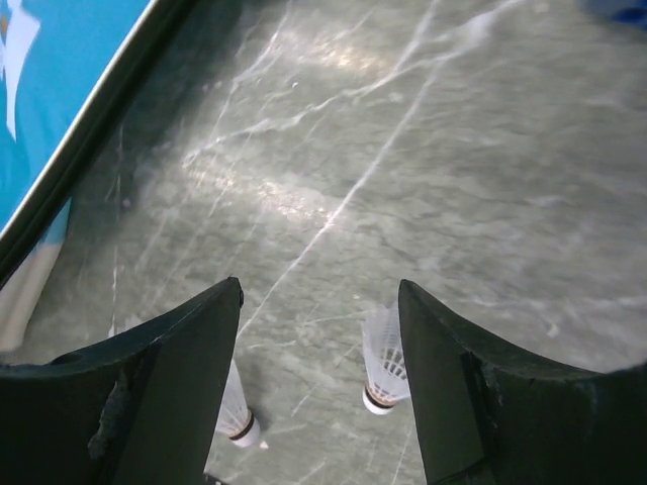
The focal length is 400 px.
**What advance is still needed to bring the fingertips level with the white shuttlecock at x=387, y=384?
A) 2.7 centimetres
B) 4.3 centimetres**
A

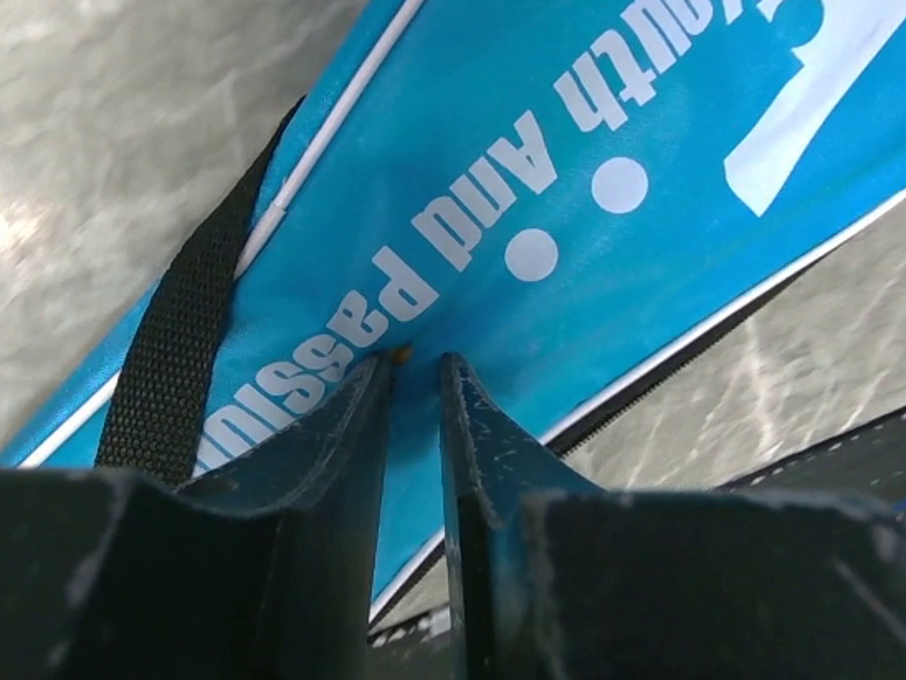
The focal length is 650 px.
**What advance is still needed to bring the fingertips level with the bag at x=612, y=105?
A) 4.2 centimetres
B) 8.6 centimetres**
A

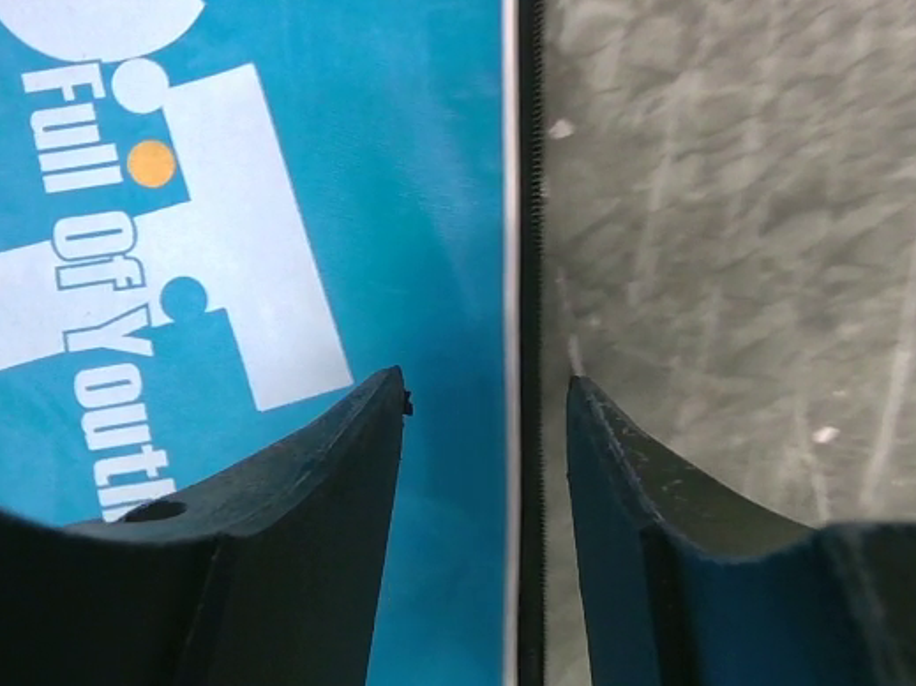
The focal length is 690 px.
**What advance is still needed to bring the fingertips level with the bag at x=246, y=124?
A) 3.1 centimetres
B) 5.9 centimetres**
B

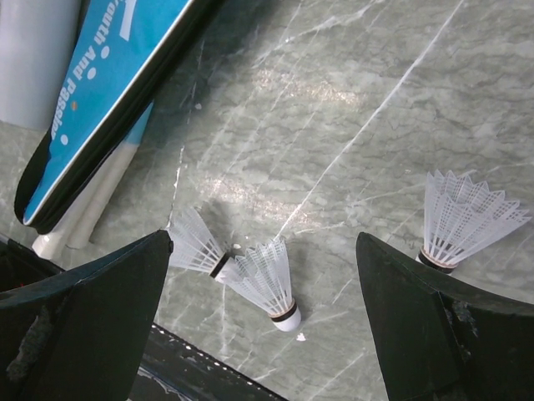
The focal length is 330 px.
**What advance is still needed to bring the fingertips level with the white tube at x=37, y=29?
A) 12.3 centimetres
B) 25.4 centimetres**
B

